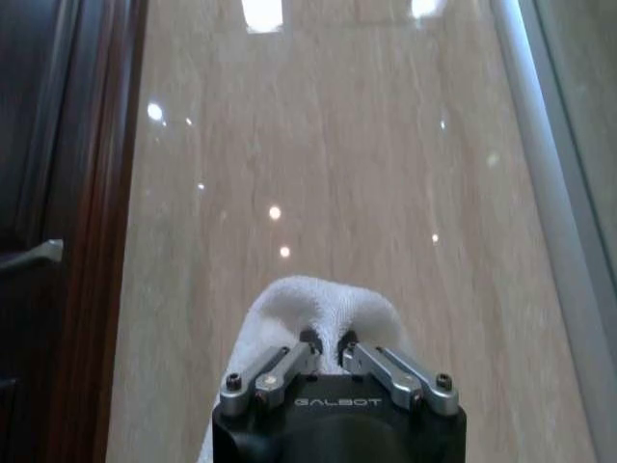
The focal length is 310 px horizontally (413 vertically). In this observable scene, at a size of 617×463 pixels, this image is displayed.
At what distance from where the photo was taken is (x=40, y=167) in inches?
19.29

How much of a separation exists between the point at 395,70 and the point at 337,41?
0.094m

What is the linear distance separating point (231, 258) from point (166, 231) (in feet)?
0.302

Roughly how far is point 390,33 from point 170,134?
1.143 ft

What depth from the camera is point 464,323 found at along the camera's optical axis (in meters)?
0.381

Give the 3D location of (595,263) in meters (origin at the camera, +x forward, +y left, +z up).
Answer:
(0.362, -0.327, -0.024)

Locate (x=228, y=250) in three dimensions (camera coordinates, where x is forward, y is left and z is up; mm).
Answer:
(400, 108, -13)

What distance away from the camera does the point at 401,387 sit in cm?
13.3

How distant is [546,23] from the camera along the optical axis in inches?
17.55

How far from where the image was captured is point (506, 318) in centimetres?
38.3

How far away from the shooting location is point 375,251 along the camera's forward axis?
40.3 cm

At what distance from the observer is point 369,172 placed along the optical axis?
0.429 meters

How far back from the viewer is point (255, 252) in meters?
0.400

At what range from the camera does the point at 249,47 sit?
473 millimetres

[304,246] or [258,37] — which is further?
[258,37]

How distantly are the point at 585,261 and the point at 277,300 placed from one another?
37.9 centimetres

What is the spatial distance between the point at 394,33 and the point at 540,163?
0.820ft

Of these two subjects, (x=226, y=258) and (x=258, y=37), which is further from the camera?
(x=258, y=37)

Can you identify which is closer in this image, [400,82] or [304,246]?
[304,246]

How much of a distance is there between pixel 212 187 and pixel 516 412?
42.4cm

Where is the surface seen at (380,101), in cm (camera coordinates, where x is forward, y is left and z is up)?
(45.5, -9.7, 14.6)
